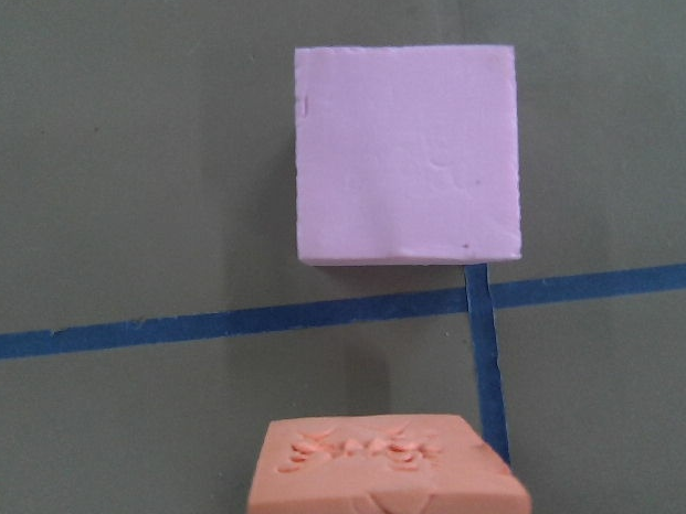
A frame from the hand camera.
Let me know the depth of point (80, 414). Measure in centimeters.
19.1
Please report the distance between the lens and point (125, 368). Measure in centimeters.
19.1
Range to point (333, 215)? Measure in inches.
4.9
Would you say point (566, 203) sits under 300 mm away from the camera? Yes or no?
yes
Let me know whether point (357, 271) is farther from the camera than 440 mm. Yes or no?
no
